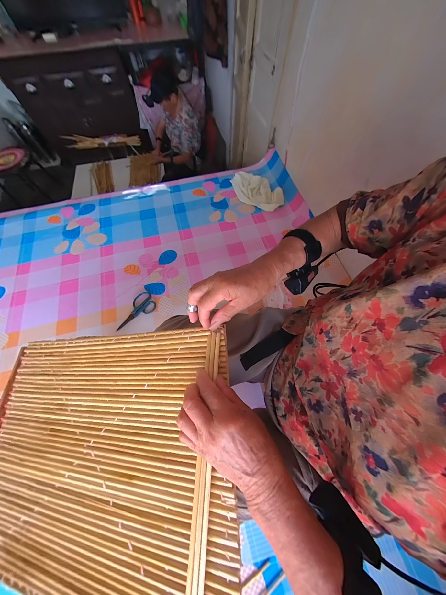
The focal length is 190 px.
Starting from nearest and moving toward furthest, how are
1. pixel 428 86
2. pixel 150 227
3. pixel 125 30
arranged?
pixel 428 86 < pixel 150 227 < pixel 125 30

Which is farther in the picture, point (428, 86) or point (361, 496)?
point (428, 86)

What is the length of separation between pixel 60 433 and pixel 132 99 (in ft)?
7.72

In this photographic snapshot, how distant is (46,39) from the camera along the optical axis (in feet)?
4.49

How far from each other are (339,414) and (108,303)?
2.610ft

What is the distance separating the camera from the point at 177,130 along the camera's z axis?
1.41m

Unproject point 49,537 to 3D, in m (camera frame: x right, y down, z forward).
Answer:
(-0.249, 0.344, 0.269)

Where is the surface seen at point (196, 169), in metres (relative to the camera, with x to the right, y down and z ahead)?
(-0.236, -1.158, 1.703)

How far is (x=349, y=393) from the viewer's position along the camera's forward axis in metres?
0.21

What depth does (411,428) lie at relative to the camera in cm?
15.6

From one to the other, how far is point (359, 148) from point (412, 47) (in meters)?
0.20

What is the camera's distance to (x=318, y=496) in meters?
0.22

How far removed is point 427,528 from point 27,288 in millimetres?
1148

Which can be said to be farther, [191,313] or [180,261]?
[180,261]

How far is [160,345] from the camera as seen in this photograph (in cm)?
31.5

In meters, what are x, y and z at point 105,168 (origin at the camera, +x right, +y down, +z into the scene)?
(-1.035, -1.138, 1.653)

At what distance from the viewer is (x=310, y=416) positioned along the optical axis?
268 mm

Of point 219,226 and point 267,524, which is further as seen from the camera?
point 219,226

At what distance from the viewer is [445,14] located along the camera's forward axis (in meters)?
0.28

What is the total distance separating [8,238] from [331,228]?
1.26 metres

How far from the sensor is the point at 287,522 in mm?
176

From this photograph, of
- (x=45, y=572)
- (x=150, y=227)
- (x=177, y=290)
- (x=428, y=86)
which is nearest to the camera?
(x=45, y=572)

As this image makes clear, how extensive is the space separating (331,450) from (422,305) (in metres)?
0.21
